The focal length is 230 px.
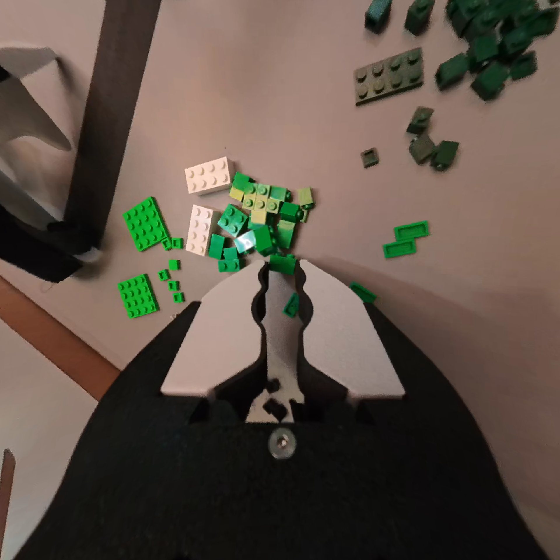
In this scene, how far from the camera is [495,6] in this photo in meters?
0.10

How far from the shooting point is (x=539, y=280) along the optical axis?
11.6cm

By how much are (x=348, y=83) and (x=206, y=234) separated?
0.392 ft

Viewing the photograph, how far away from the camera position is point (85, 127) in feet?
0.62

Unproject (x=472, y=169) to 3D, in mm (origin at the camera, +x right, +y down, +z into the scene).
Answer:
(96, -55, 117)

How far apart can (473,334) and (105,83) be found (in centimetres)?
29.9

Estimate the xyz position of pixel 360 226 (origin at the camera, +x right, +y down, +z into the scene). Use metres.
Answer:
(0.047, -0.031, 0.138)

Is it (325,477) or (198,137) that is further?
(198,137)

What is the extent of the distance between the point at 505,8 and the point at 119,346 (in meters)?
0.33

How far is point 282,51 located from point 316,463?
0.623 feet

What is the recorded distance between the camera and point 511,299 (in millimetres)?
120

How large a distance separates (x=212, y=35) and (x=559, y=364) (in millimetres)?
268

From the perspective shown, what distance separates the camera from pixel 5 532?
11.44 inches

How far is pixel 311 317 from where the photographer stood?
0.292 ft

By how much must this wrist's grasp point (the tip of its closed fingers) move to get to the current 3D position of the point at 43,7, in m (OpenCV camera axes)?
(-0.183, -0.201, 0.038)

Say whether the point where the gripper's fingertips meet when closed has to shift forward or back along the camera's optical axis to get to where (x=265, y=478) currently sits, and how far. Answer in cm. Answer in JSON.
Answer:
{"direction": "back", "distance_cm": 9.9}

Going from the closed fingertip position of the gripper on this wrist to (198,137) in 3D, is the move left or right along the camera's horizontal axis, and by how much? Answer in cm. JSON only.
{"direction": "left", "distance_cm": 5.6}

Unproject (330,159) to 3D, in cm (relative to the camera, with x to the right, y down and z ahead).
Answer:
(2.9, -7.0, 13.7)

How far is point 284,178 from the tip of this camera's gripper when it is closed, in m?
0.06

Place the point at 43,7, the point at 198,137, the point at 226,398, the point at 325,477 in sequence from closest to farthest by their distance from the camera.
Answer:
the point at 325,477 < the point at 226,398 < the point at 198,137 < the point at 43,7

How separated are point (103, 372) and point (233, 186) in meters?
0.21

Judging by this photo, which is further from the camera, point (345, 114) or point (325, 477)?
point (345, 114)

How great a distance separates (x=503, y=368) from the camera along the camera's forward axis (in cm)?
12.6

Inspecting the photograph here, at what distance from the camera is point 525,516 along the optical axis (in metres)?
0.13

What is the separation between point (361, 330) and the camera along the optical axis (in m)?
0.08

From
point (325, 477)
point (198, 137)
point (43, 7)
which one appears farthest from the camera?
point (43, 7)
